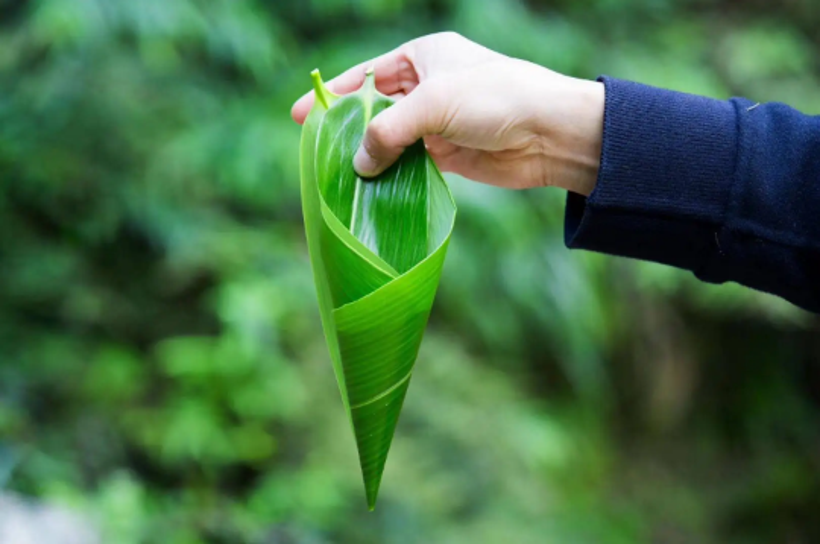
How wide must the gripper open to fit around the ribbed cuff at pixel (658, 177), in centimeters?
I'd put it at 9.3 centimeters.
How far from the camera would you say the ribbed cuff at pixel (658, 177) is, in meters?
Somewhere near 0.650 meters.
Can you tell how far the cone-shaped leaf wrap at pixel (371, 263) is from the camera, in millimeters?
Roughly 543 millimeters from the viewpoint.
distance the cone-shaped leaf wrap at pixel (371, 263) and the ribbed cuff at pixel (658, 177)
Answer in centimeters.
It comes to 19.1 centimeters.
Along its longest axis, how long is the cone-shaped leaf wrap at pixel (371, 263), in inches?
Looks like 8.0 inches.
